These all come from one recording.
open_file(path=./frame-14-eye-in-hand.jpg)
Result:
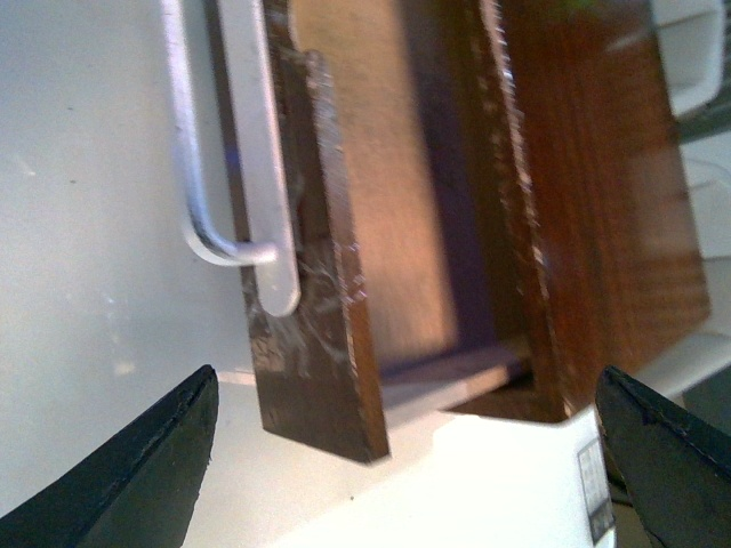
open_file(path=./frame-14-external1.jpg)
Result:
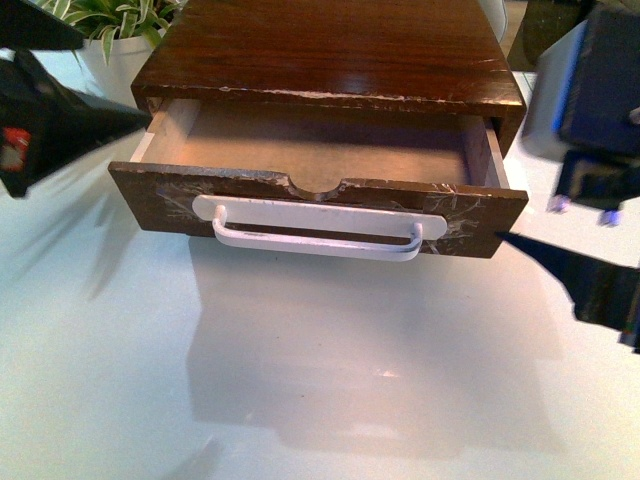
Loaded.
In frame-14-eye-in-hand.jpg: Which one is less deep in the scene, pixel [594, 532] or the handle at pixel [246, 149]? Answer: The handle at pixel [246, 149].
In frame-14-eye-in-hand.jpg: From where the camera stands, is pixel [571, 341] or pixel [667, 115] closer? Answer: Pixel [571, 341].
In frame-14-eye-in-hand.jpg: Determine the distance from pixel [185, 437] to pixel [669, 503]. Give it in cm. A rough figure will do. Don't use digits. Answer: Nine centimetres.
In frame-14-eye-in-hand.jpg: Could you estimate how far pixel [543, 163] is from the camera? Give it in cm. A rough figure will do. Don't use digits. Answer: Twenty-one centimetres.
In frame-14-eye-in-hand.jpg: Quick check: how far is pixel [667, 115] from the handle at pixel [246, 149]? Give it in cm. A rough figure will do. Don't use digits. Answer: Thirty-four centimetres.
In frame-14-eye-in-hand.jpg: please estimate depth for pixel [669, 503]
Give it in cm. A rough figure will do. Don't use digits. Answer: Eight centimetres.
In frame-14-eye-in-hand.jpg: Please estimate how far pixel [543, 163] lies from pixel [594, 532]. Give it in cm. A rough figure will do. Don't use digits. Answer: Sixty-four centimetres.
